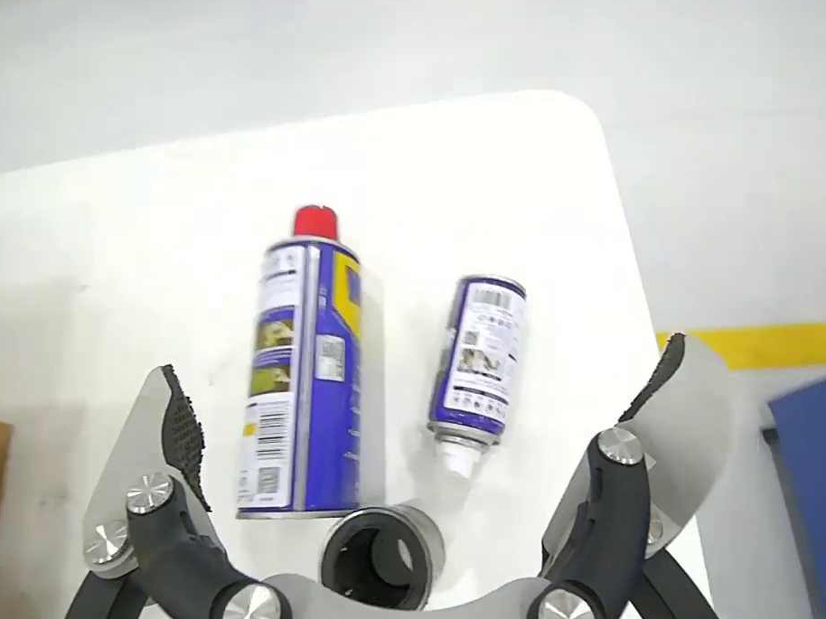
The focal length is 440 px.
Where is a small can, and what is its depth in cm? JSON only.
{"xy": [480, 366], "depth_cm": 23.9}
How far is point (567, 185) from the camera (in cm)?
32.0
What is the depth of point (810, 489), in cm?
72.5
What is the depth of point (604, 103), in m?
1.18
